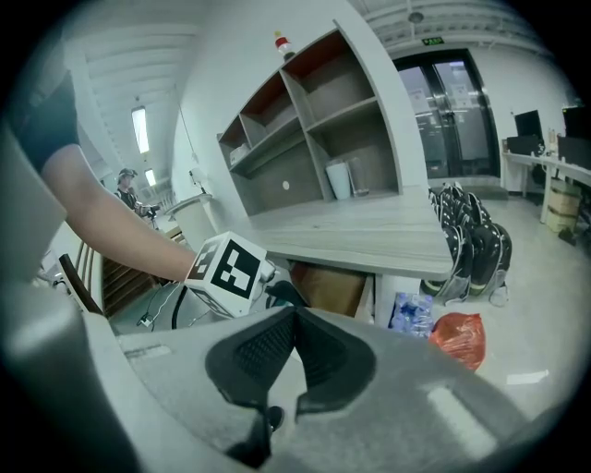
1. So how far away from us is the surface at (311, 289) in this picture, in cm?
I'd estimate 33.2 cm.
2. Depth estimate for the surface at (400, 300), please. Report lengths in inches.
21.2 in, roughly.
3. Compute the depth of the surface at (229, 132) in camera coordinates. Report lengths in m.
The surface at (229, 132) sits about 0.683 m away.
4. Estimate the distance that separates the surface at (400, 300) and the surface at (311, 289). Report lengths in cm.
approx 52.9 cm
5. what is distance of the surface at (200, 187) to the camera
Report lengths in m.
That's 1.385 m.
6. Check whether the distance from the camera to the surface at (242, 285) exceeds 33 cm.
no
